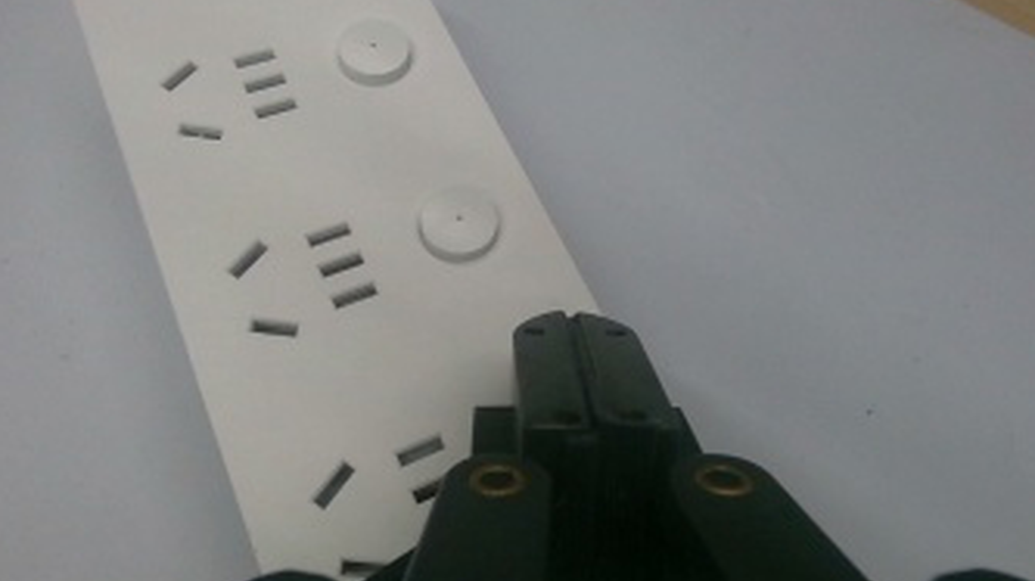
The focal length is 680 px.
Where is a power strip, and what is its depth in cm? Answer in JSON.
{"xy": [365, 256], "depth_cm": 11.6}
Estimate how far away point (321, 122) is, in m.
0.12
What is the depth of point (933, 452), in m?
0.15
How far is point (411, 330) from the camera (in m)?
0.11
